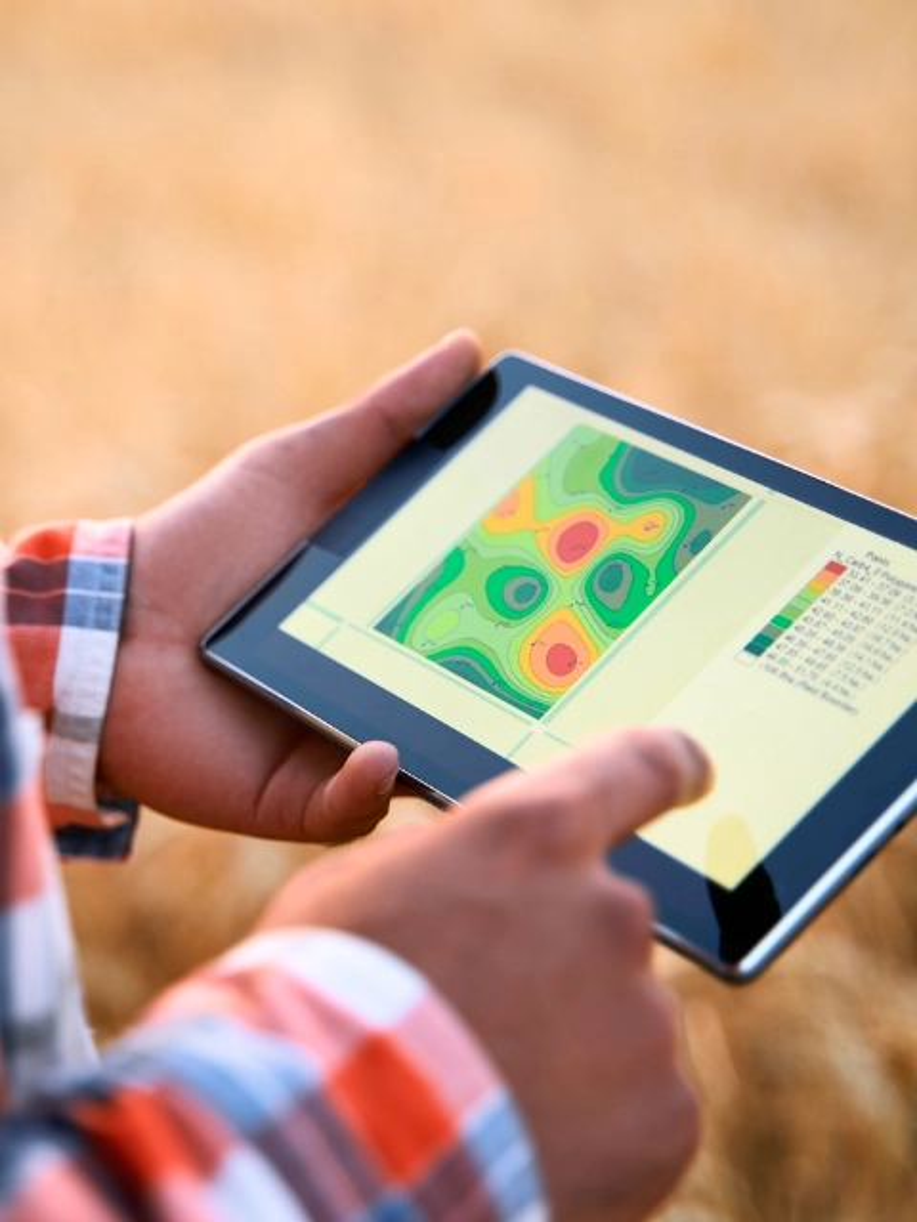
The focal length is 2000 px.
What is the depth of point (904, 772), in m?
0.671
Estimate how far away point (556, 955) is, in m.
0.577
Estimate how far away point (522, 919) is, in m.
0.579
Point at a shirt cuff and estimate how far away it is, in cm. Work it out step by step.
Pixel: (312, 1095)
Endpoints: (106, 1060), (526, 1133)
Size in the image = √((526 - 106)² + (1133 - 1060)²) = 426 px
True size ≈ 11.5 cm
Distance = focal length × true size / size in the image = 2000 × 11.5 / 426 = 54.0 cm
